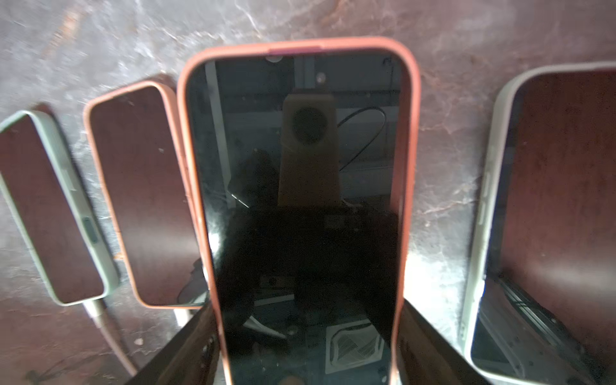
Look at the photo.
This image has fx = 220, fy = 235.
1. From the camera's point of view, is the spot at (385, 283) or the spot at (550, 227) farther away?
spot at (550, 227)
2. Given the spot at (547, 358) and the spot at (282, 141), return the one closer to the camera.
spot at (282, 141)
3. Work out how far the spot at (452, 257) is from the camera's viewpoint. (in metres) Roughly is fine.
0.12
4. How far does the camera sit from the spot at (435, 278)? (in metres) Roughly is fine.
0.13
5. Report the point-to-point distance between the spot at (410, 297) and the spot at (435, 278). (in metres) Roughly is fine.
0.02
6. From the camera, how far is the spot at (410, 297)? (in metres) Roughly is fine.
0.13
